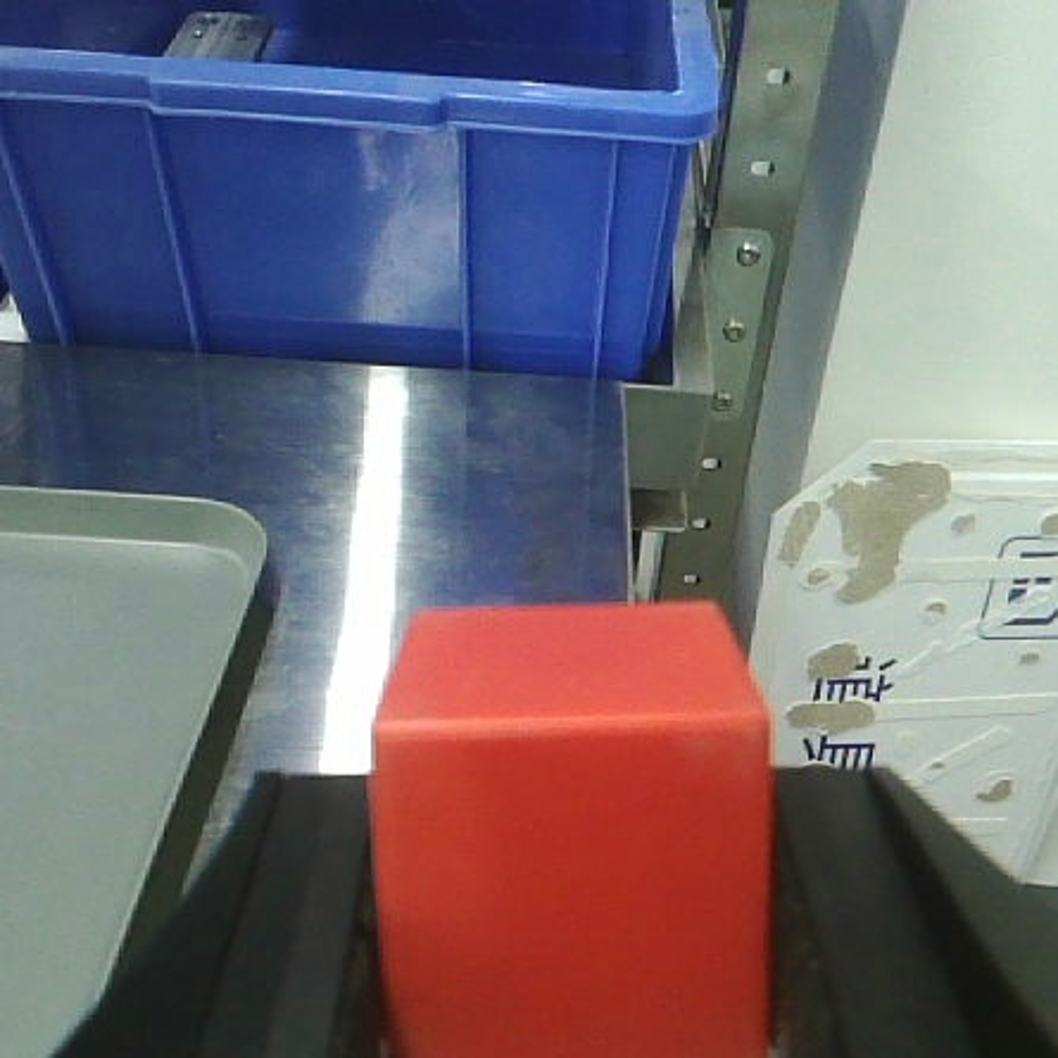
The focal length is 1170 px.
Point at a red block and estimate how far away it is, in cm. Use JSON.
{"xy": [574, 783], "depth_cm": 9.6}
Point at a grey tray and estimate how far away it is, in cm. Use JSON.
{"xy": [24, 643], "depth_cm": 39.6}
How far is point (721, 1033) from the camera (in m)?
0.102
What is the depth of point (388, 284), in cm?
56.5
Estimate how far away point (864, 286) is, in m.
0.803
